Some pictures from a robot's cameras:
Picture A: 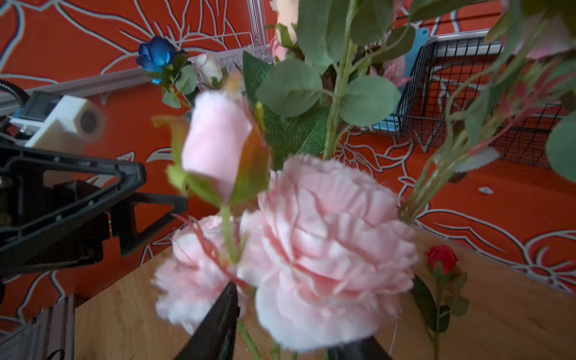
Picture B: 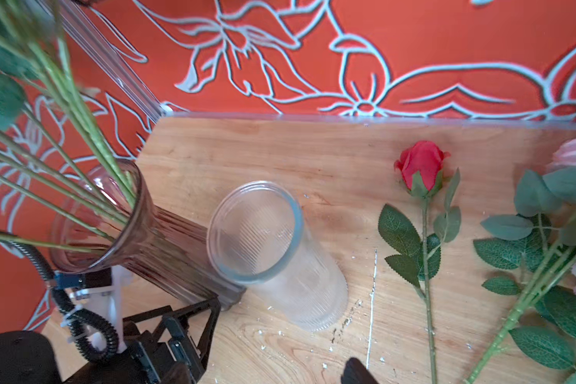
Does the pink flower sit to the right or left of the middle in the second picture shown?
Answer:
Right
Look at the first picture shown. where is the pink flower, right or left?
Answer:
Left
